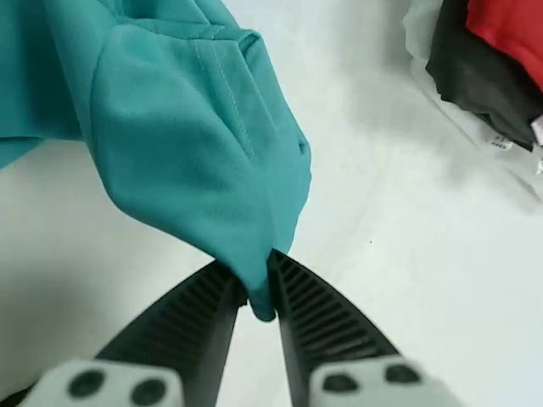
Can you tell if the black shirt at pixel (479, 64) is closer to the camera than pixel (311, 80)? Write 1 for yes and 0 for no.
1
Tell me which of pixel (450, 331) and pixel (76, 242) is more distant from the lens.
pixel (450, 331)
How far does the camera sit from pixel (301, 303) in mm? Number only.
104
